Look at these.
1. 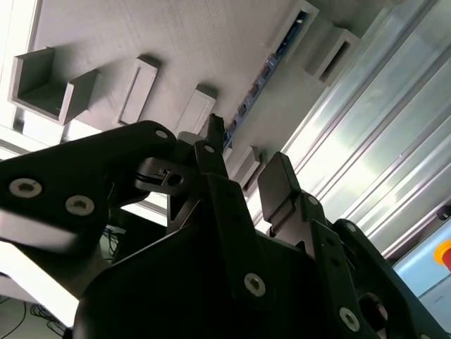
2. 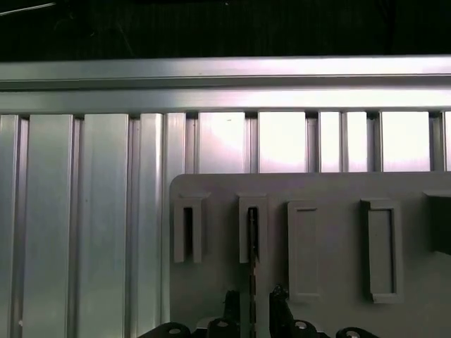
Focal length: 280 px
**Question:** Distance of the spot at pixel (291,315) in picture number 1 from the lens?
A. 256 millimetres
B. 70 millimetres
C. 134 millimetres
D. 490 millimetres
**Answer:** B. 70 millimetres

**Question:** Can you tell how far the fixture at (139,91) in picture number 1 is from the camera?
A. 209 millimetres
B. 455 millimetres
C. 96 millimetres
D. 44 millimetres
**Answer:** A. 209 millimetres

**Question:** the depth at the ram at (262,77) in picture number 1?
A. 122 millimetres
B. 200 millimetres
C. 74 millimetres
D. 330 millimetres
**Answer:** B. 200 millimetres

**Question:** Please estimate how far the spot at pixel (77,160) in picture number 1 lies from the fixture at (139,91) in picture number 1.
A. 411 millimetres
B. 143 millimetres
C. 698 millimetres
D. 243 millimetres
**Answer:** B. 143 millimetres

